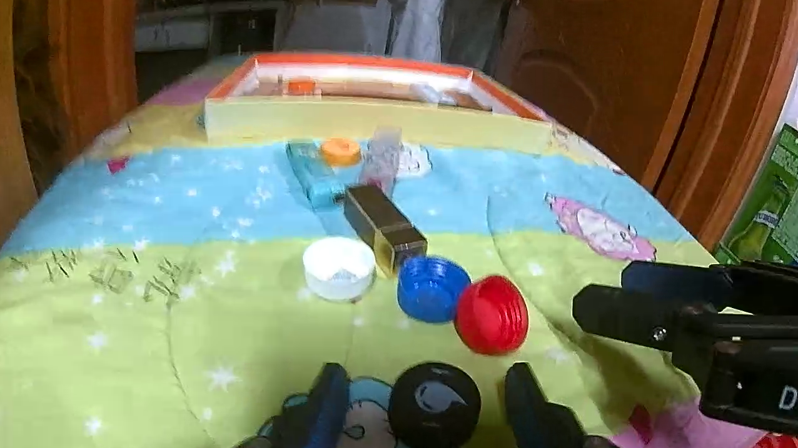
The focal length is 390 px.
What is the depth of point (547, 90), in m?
0.94
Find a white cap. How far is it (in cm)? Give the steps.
Location: (338, 268)
Edges: (304, 268), (375, 268)
Size in the image = 375 − 304 = 71 px
Actual size ≈ 3.0 cm
Depth = focal length × actual size ÷ size in the image = 390 × 3.0 ÷ 71 = 16.5 cm
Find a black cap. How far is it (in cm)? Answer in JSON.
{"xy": [433, 408], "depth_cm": 11.2}
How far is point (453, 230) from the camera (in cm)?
21.1
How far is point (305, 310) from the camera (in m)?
0.15
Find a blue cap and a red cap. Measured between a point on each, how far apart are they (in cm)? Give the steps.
Blue cap: at (430, 289), depth ≈ 15.2 cm
Red cap: at (491, 315), depth ≈ 14.1 cm
Offset in the image plane ≈ 2.4 cm
Depth offset = 15.2 − 14.1 = 1.1 cm
Straight-line distance = √(offset in the image plane² + depth offset²) = √(2.4² + 1.1²) = 2.6 cm
